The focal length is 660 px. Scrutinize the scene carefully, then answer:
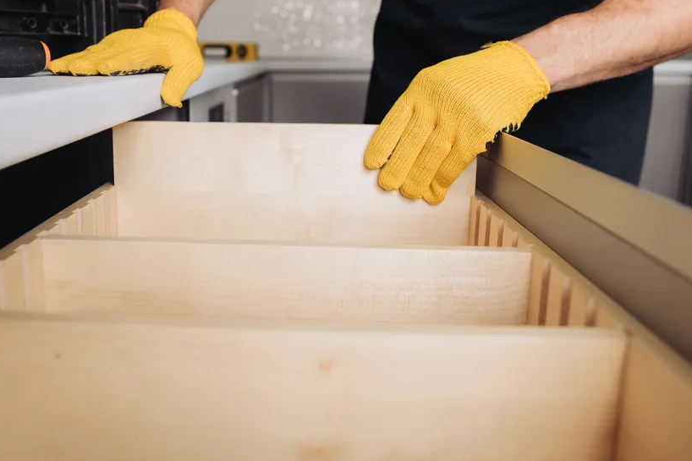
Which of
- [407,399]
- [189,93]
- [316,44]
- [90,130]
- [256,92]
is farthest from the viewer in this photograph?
[316,44]

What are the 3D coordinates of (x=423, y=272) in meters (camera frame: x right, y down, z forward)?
(0.08, 0.04, 0.68)

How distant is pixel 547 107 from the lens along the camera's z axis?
129cm

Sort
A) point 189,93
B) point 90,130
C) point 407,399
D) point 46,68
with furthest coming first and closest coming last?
1. point 189,93
2. point 46,68
3. point 90,130
4. point 407,399

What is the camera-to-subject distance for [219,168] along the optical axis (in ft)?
3.00

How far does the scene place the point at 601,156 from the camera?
134cm

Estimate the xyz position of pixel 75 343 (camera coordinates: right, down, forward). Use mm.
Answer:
(-187, 79, 445)

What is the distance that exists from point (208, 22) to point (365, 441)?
286cm

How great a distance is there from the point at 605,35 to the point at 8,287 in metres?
0.82

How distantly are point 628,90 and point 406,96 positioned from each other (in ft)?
2.08

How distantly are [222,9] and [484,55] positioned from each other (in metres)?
2.37

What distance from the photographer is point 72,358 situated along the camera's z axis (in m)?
0.45

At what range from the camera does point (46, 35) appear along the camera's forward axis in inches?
39.2

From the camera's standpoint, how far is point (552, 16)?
1.33 meters

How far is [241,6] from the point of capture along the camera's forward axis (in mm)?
3006

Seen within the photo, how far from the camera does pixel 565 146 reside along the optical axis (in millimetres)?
1318

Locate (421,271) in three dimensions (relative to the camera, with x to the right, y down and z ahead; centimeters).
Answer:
(8, 4, 68)

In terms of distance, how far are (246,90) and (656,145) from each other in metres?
1.61

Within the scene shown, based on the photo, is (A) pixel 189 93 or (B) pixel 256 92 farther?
(B) pixel 256 92

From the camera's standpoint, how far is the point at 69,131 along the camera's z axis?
554 mm

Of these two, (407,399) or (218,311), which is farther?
(218,311)

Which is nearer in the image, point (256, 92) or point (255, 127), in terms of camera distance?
point (255, 127)

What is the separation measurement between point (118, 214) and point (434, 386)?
2.04 feet
